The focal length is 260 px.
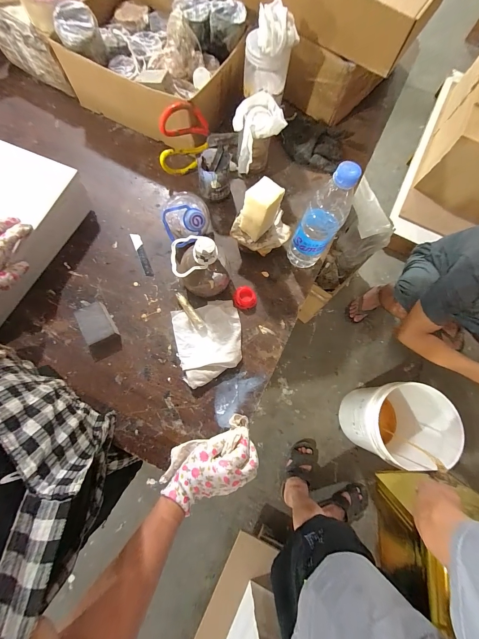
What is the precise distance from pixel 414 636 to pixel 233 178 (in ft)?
2.91

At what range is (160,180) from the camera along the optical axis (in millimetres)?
572

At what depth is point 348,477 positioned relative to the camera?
3.673 feet

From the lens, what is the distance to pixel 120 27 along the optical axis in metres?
0.55

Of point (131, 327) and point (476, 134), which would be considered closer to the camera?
point (131, 327)

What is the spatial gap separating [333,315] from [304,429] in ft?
1.87

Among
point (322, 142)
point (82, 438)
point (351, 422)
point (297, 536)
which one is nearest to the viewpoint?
point (82, 438)

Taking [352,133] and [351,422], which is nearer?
[352,133]

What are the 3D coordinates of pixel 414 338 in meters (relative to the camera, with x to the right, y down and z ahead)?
(0.597, 0.065, 0.901)

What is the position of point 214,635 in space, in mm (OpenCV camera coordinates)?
(-85, 1079, 900)

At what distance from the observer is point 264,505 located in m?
1.11

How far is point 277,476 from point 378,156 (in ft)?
6.27

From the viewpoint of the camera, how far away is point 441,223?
1273mm

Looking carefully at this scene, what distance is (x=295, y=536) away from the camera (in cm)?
79.0

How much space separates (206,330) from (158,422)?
0.579 feet

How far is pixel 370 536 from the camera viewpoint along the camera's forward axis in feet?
3.40

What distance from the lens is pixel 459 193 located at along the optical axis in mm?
1278

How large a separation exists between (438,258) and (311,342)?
0.62 metres

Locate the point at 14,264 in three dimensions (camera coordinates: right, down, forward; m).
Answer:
(-0.358, -0.087, 0.420)

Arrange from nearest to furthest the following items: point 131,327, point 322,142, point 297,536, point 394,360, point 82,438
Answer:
point 82,438, point 131,327, point 322,142, point 297,536, point 394,360

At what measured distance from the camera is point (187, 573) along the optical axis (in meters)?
1.01

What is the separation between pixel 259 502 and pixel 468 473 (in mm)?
919

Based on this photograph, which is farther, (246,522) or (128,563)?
(246,522)
